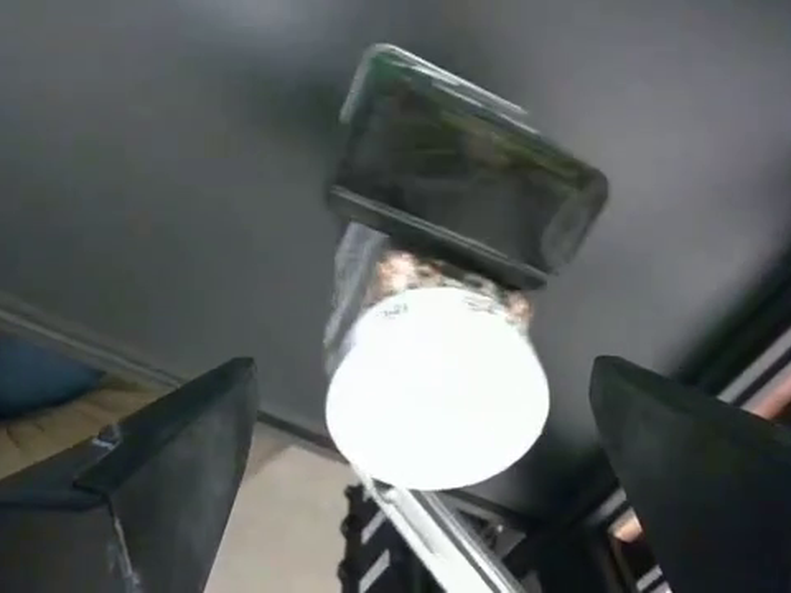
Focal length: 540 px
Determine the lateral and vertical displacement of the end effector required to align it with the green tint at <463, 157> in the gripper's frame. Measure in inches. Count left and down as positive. (-0.3, -1.6)
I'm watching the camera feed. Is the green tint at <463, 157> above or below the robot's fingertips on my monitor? above
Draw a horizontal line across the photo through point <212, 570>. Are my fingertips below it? no
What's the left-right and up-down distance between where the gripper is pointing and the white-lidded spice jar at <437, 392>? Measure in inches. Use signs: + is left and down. (-0.1, 0.4)
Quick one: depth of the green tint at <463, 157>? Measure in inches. 4.7
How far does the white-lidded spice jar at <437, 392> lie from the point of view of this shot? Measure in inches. 4.9
